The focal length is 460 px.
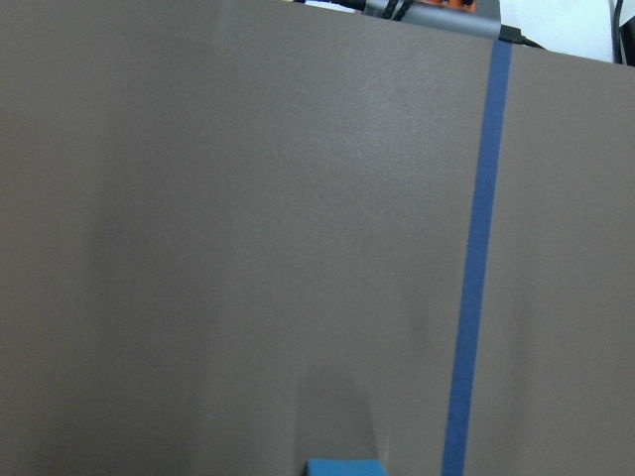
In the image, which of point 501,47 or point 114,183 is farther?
point 501,47

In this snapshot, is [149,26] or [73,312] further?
[149,26]

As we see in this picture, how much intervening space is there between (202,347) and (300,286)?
5.0cm

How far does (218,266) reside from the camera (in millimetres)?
205

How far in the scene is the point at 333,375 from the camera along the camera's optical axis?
0.665 feet

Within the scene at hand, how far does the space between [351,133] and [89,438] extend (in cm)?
17.6

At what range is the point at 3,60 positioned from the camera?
8.20 inches

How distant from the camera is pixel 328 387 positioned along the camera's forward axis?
20.2cm

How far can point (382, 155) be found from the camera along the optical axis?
0.717ft

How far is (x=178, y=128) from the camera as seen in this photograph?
8.32 inches

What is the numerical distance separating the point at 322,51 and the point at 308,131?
42 millimetres

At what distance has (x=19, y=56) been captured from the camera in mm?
209

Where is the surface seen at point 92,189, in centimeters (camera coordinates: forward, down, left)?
(20.4, -2.1, 10.0)

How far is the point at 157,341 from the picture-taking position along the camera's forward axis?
19.8cm

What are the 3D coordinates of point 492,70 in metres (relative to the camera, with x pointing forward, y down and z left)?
(0.230, -0.083, -0.087)

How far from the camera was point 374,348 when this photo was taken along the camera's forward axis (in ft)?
0.68

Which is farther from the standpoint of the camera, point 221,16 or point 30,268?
point 221,16

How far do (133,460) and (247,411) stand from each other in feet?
0.17

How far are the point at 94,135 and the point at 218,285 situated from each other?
0.290 ft

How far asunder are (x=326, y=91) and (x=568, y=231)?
135mm

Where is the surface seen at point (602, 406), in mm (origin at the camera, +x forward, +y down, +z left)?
(212, 79, -132)
